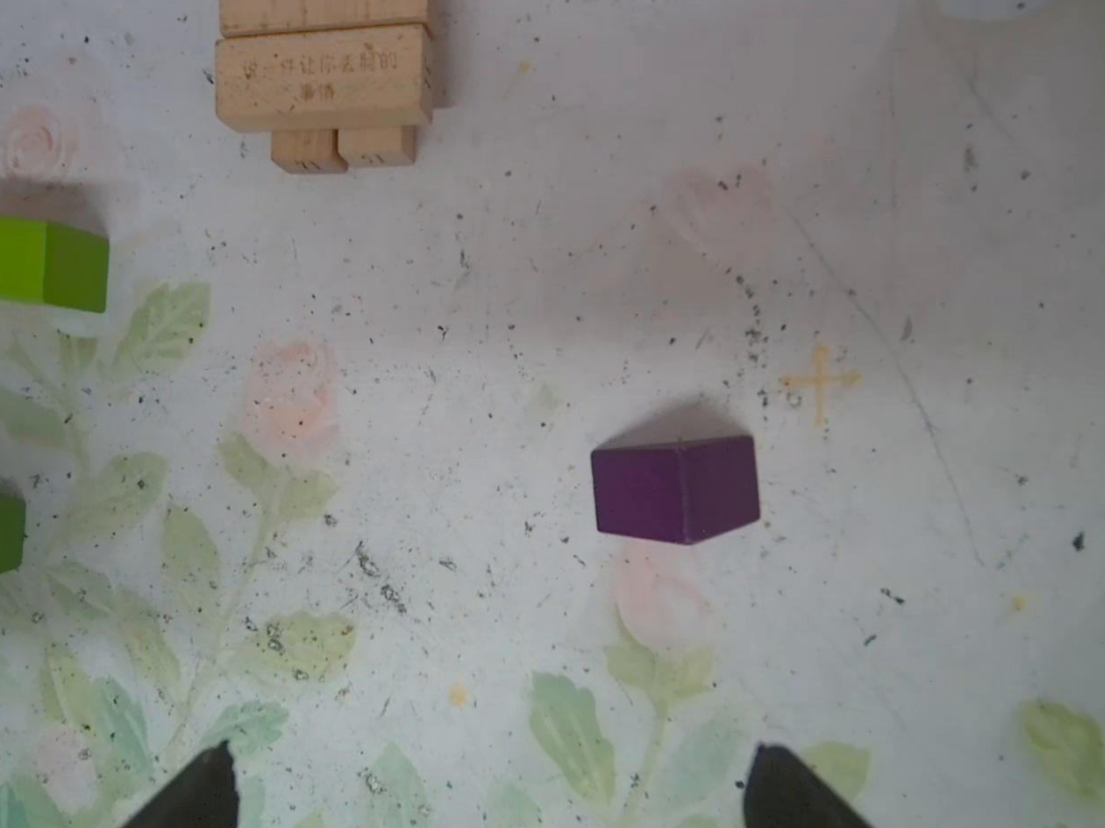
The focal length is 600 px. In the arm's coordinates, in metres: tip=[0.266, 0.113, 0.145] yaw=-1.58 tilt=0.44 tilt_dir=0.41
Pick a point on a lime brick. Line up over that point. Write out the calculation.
Lime brick: pixel (7, 259)
Spot straight below the gripper: (555, 554)
Error right in the picture ~ -0.202 m
Error up in the picture ~ 0.106 m
Picture right, in the arm's axes = (cos(yaw), sin(yaw)) = (cos(-1.58), sin(-1.58)) = (-0.009, -1.000)
Picture up, in the arm's axes = (-sin(yaw), cos(yaw)) = (1.000, -0.009)
Move = error right * picture right + error up * picture up = -0.202 * (-0.009, -1.000) + 0.106 * (1.000, -0.009) = (0.108, 0.201) m
Target = tip + move = (0.266, 0.113) + (0.108, 0.201) = (0.374, 0.314) m
Distance to move = sqrt(0.108**2 + 0.201**2) = 0.228 m
Lined up already (within 0.02 m)? 0.228 >= 0.02, so no
